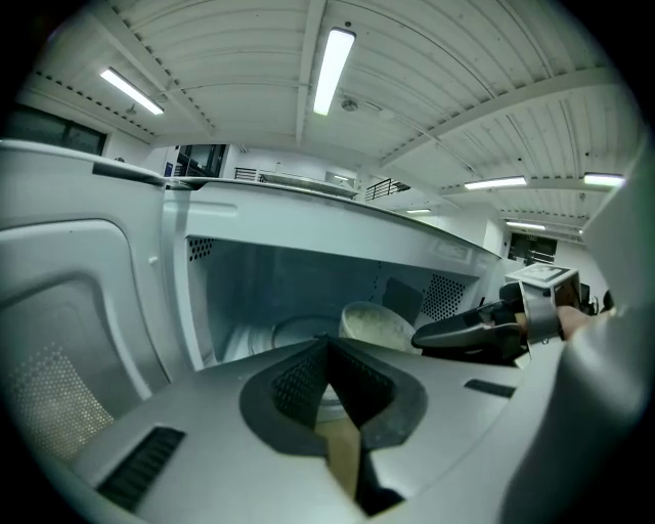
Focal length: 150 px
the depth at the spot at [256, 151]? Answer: 5894 mm.
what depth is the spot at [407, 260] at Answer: 109 mm.
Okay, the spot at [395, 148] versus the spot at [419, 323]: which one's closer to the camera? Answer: The spot at [419, 323].
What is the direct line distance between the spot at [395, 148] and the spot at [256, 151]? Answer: 6316 mm.
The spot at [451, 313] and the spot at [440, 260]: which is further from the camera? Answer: The spot at [451, 313].
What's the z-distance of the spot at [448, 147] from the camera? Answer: 1888 mm.
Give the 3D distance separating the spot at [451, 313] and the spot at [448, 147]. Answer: 3281 mm.
